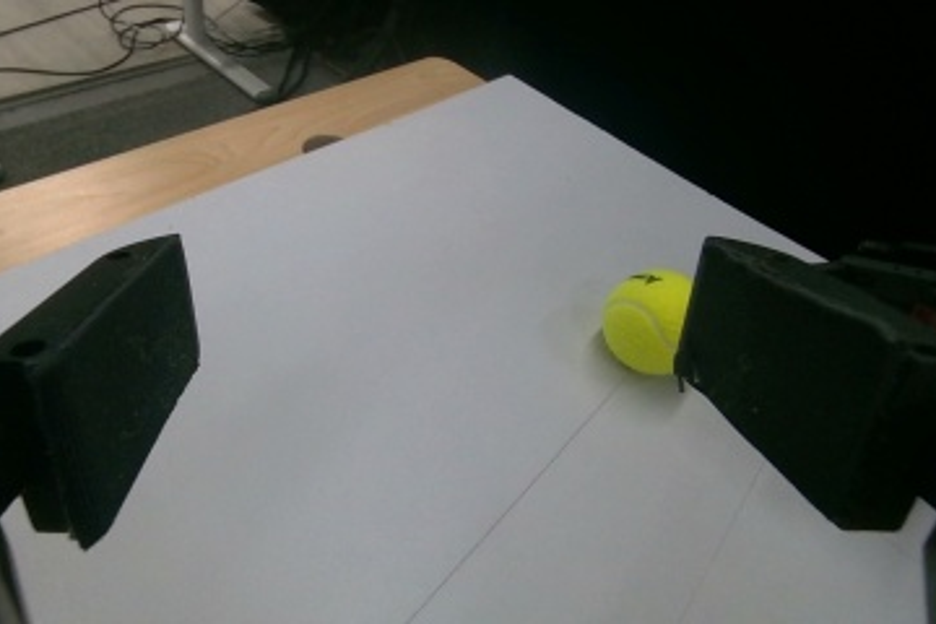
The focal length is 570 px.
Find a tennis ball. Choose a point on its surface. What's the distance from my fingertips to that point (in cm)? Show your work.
Where the fingertips would meet: pixel (427, 287), depth ≈ 10.8 cm
Tennis ball: pixel (648, 297), depth ≈ 33.7 cm
Forward = object depth − fingertip depth = 33.7 − 10.8 = 22.9 cm
Right of the fingertips ≈ 14.3 cm
Down from the fingertips ≈ -0.4 cm
Distance = √(forward² + right² + down²) = √(22.9² + 14.3² + (-0.4)²) = 27.0 cm
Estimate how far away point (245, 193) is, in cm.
42.3
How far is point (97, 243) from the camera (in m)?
0.36
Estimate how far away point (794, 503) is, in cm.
32.8
